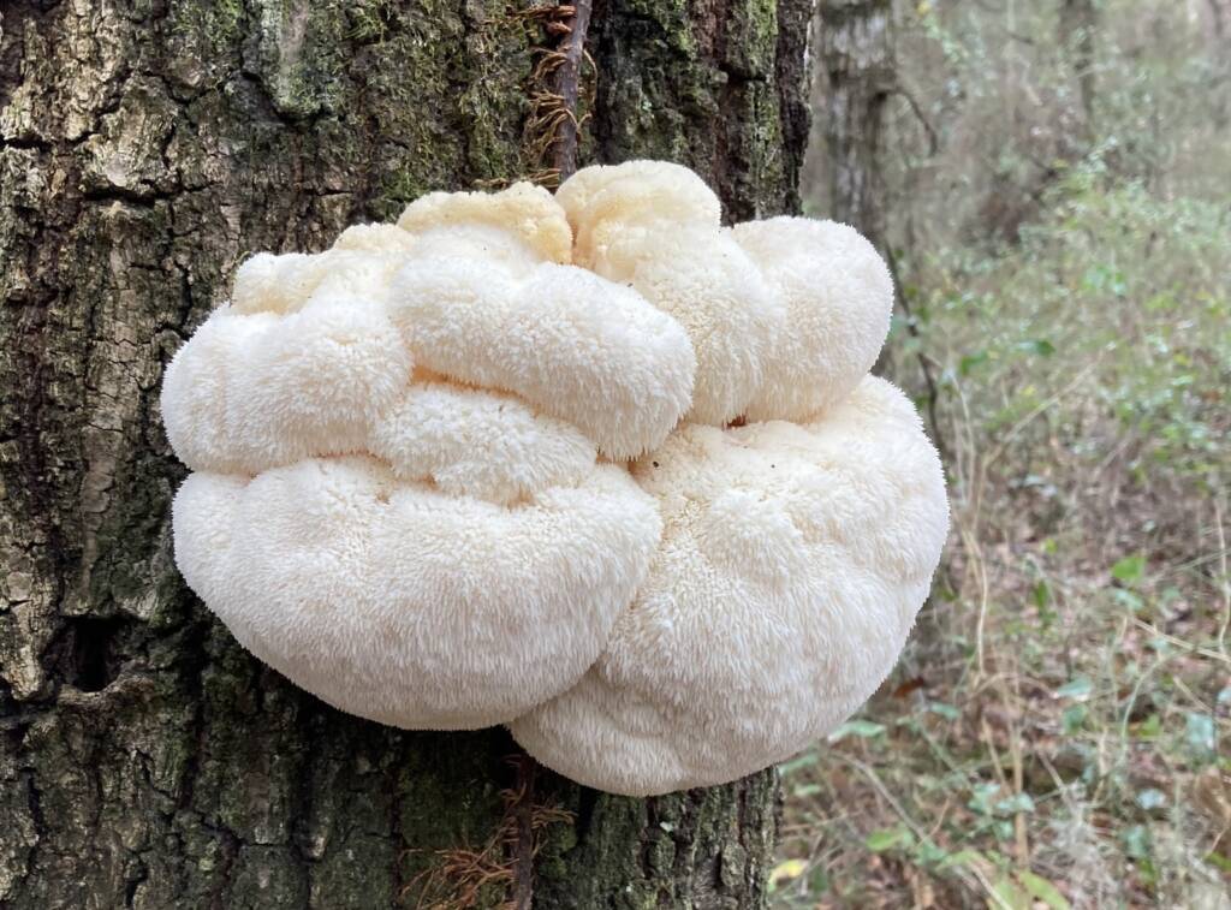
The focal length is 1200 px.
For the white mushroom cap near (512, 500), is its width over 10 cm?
Yes.
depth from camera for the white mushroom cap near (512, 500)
Approx. 15.8 in.
